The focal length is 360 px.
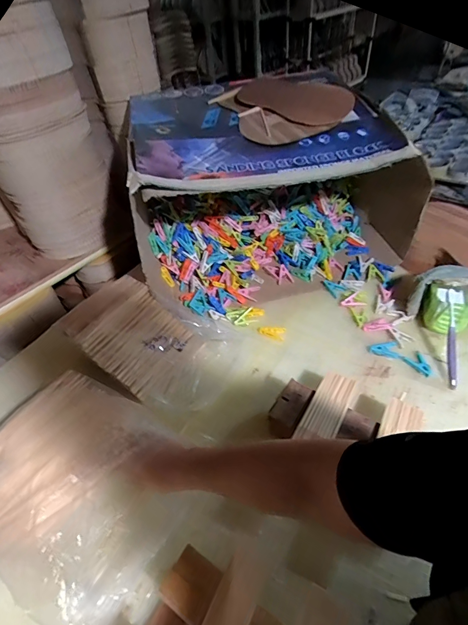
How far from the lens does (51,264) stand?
958 millimetres

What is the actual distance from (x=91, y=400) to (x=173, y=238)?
1.456 feet

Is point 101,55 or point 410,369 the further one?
point 101,55

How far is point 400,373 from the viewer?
68.0 cm

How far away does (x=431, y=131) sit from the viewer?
1.62 metres

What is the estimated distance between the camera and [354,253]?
954mm

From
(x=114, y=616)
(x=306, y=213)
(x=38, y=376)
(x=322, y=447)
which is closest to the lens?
(x=322, y=447)

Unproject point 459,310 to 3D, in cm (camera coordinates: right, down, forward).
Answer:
(42.6, -0.3, 67.5)

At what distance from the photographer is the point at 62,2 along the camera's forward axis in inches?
32.58

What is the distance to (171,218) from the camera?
923 millimetres

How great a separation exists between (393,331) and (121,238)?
0.76m

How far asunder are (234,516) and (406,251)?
70.4cm

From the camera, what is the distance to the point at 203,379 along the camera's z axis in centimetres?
66.7

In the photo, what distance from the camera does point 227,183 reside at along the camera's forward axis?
2.070 ft

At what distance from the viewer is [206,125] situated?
0.79 metres

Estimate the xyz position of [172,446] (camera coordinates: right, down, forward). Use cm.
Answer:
(-8.1, 17.7, 47.4)

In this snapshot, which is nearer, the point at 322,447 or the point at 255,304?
the point at 322,447

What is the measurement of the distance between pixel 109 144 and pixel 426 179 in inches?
32.96

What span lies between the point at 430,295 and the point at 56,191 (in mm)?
891

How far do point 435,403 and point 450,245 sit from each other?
0.38 meters

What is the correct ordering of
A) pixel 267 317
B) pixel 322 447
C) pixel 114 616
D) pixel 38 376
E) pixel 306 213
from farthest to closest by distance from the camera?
pixel 306 213 → pixel 267 317 → pixel 38 376 → pixel 114 616 → pixel 322 447

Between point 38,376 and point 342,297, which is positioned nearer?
point 38,376

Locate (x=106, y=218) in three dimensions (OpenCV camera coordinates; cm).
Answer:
(-35.5, -26.1, 99.2)
